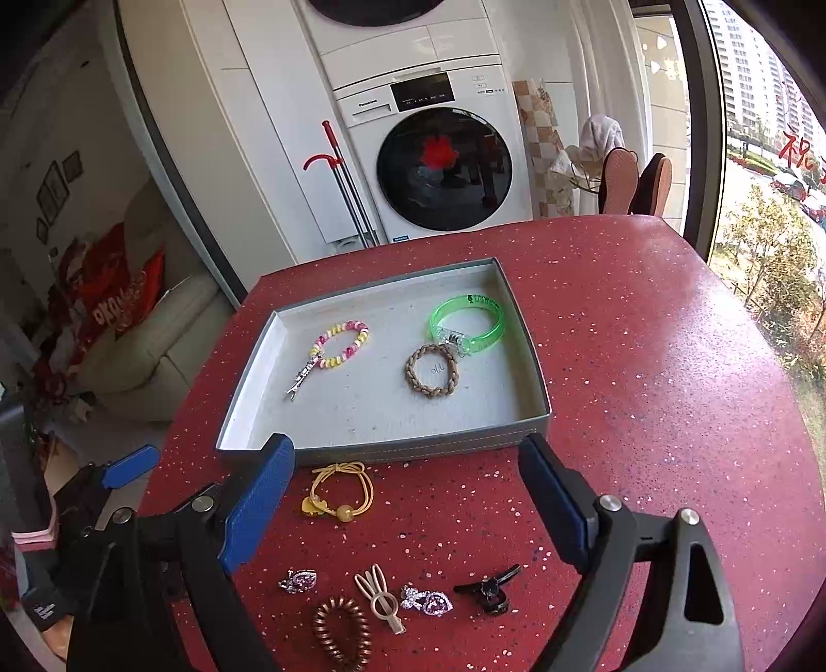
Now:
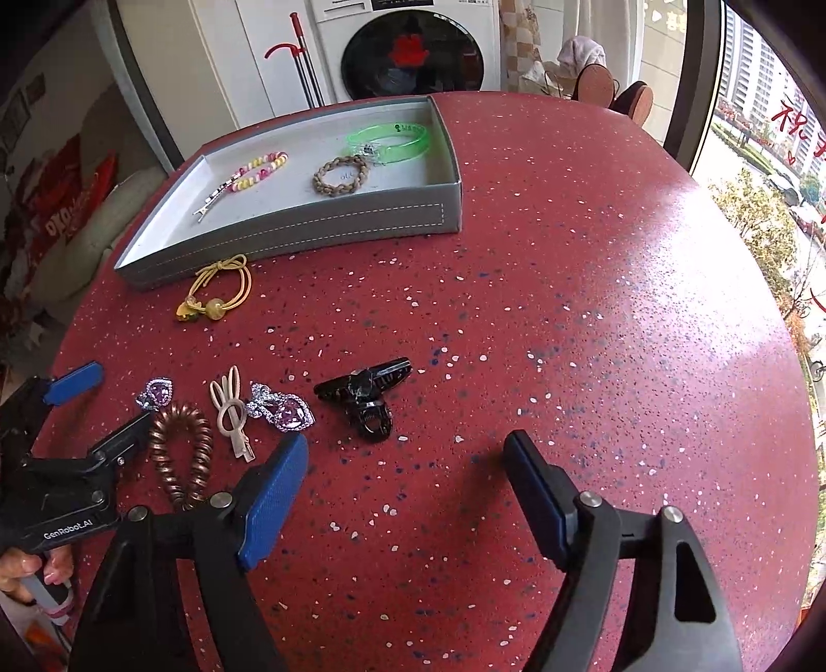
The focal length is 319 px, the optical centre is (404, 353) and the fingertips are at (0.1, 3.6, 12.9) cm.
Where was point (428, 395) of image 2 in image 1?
[530, 581]
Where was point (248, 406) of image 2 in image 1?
[402, 602]
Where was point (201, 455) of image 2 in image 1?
[363, 634]
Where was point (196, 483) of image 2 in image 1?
[363, 655]
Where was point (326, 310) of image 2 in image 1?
[448, 521]
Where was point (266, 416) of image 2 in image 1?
[416, 606]
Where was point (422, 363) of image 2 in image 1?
[526, 561]
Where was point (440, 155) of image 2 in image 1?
[517, 343]
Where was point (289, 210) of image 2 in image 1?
[408, 440]
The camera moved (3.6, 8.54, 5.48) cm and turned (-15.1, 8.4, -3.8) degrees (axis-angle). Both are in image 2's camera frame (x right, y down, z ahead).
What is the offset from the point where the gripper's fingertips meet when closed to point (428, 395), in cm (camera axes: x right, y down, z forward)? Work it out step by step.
Match in image 1: (530, 581)
Lens distortion: too large to triangulate
Depth by eye: about 13.9 cm
Right of the camera = (x - centre x) * depth / focal length = (428 - 404) * 13.9 / 319 = 1.0 cm
Down from the camera = (y - centre y) * depth / focal length = (395 - 353) * 13.9 / 319 = 1.8 cm
Offset = (right, down, depth) - fingertips = (1.0, 1.8, 13.9) - (0.1, 3.6, 12.9) = (0.9, -1.8, 1.0) cm
Would closing now pinch that exact spot? maybe
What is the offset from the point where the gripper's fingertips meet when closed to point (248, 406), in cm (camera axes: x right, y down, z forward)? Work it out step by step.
Match in image 1: (402, 602)
Lens distortion: too large to triangulate
Depth by eye: about 13.1 cm
Right of the camera: about -7.1 cm
Down from the camera: about 2.4 cm
Offset = (right, down, depth) - fingertips = (-7.1, 2.4, 13.1) - (0.1, 3.6, 12.9) = (-7.2, -1.2, 0.2) cm
Would closing now pinch that exact spot? no
